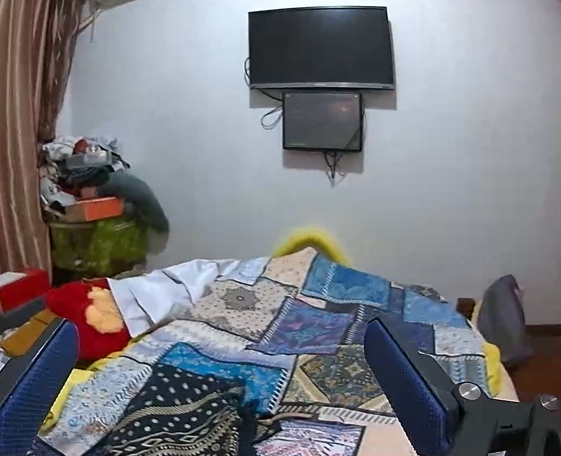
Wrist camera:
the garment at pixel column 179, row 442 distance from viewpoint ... 0.39 metres.
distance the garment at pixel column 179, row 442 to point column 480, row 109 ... 1.85 metres.
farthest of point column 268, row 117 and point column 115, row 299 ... Point column 268, row 117.
